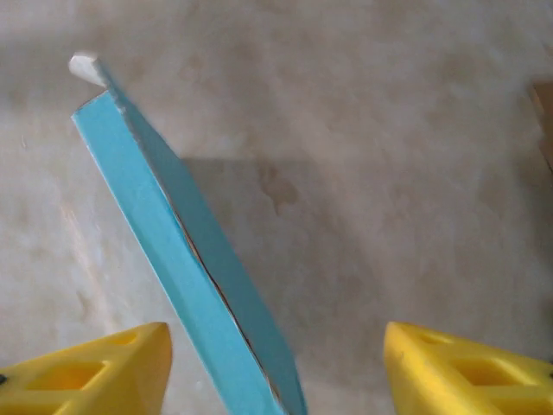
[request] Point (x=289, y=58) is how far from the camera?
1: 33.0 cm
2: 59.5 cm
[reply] 1
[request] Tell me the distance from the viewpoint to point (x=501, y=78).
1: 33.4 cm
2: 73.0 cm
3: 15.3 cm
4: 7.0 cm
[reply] 1
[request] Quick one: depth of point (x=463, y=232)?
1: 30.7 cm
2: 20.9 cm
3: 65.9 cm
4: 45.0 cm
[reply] 1
